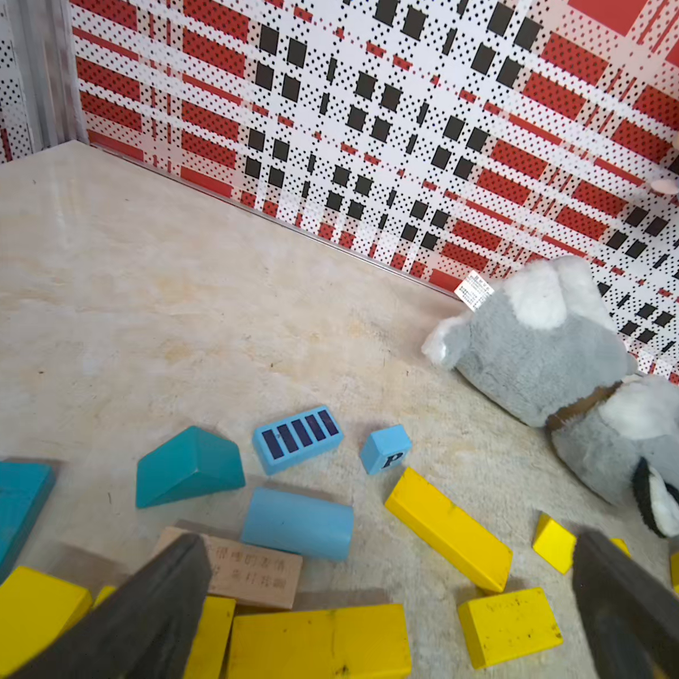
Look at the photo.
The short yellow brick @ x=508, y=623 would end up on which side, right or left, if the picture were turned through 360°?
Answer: right
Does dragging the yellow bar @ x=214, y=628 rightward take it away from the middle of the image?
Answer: no
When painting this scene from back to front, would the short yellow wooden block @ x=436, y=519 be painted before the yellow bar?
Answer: yes
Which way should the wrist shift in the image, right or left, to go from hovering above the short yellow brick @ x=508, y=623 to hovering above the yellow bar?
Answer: left
